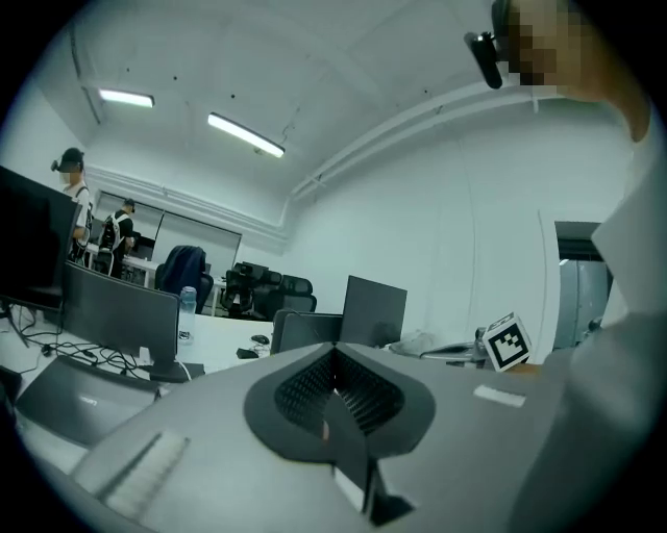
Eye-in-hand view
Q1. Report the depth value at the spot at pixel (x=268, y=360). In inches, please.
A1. about 3.2 in

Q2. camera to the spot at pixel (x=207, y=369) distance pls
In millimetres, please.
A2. about 423 mm

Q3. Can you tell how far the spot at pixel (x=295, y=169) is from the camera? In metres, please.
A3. about 2.805 m

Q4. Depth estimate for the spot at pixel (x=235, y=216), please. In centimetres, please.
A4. about 260.2 cm

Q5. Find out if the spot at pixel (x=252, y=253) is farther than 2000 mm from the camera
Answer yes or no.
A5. yes

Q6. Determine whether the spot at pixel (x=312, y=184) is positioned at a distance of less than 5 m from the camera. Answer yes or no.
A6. yes

